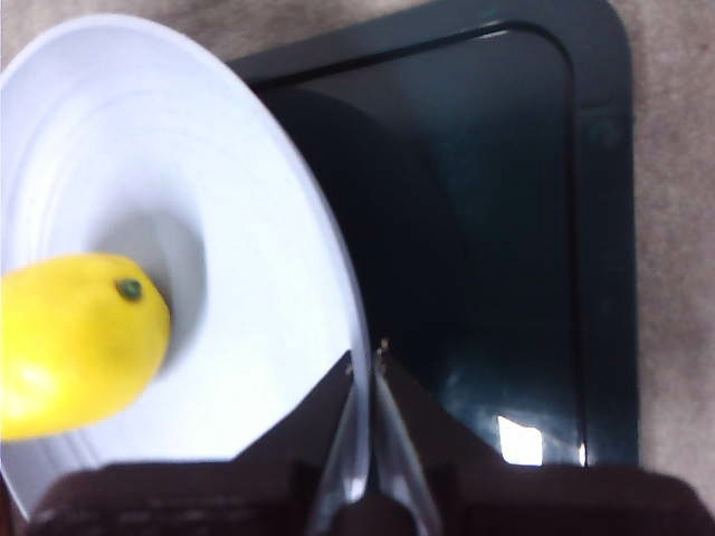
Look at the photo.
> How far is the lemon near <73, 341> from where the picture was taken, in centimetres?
14.6 centimetres
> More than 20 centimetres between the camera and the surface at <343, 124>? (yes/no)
no
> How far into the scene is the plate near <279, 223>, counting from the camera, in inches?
6.0 inches
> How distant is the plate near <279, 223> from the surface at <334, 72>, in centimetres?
5.0 centimetres
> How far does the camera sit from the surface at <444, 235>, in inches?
5.7 inches
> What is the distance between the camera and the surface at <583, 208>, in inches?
5.0 inches
